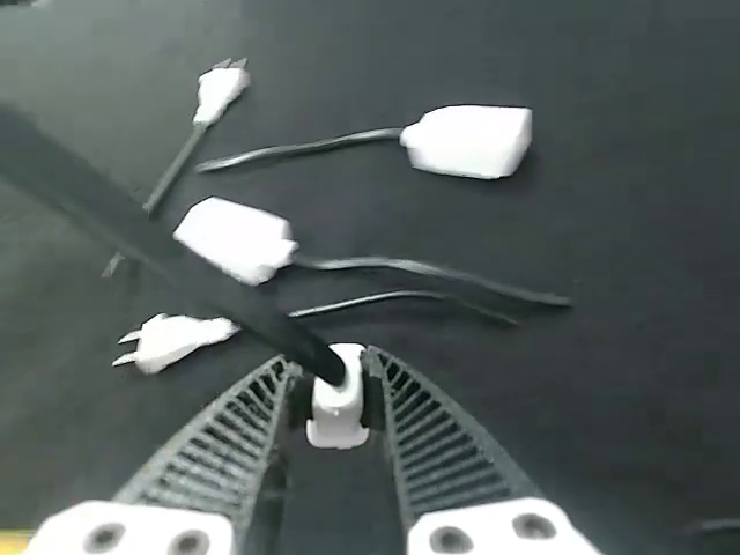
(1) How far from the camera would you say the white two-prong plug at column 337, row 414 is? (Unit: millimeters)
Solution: 119 mm.
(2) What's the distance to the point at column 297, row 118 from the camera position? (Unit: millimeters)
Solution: 314 mm.
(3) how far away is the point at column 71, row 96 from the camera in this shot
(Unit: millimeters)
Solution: 379 mm.
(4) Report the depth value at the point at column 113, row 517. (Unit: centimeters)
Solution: 7.6 cm.
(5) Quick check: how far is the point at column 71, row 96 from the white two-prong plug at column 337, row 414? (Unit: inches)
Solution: 14.8 in.
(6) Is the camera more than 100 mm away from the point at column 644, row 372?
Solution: Yep.
